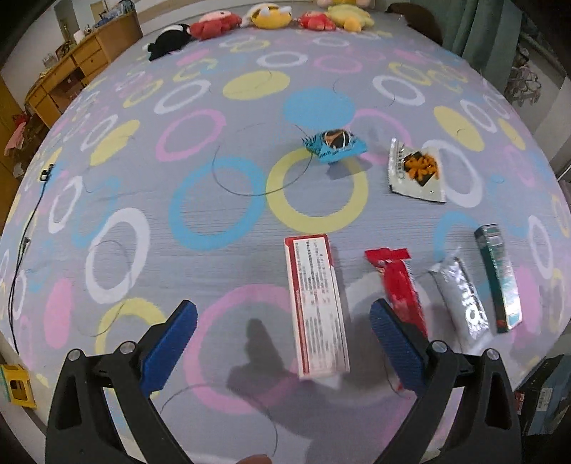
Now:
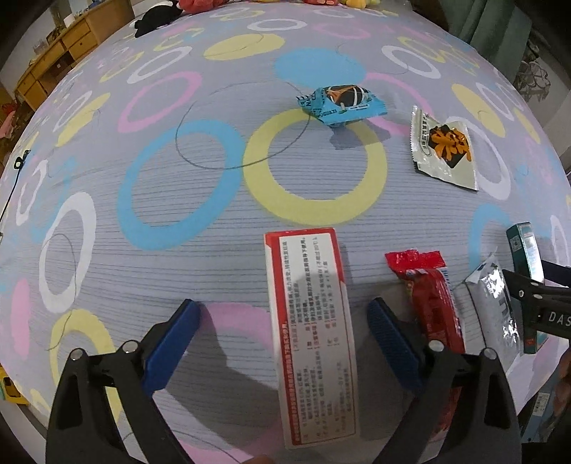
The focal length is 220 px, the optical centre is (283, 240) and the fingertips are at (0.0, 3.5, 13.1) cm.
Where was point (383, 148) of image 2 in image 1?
[366, 175]
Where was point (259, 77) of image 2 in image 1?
[272, 119]
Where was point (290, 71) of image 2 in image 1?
[296, 113]
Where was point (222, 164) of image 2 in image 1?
[250, 191]
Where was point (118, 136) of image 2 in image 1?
[158, 163]
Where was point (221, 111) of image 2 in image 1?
[246, 150]
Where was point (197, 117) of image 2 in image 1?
[227, 154]
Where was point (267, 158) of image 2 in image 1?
[283, 188]
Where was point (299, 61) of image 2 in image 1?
[303, 102]
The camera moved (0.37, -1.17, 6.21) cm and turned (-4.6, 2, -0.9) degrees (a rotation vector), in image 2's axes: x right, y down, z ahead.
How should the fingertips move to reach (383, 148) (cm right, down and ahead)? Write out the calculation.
Same point in image 1: (366, 175)
Lens distortion: too large to triangulate
Depth ≈ 14.2 cm
Right of the camera ≈ 7.5 cm
Down from the camera ≈ -6.9 cm
Offset = (right, down, depth) - fingertips = (7.5, -6.9, 14.2) - (0.0, 3.5, 13.1) = (7.5, -10.4, 1.1) cm
Is that point where the fingertips would close? no
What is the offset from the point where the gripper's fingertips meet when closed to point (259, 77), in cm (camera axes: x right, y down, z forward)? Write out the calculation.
Same point in image 1: (272, 119)
Lens distortion: too large to triangulate
Depth ≈ 17.2 cm
Right of the camera ≈ -2.3 cm
Down from the camera ≈ -16.1 cm
Offset = (right, down, depth) - fingertips = (-2.3, -16.1, 17.2) - (0.0, 3.5, 13.1) = (-2.3, -19.6, 4.1) cm
Is that point where the fingertips would close? no
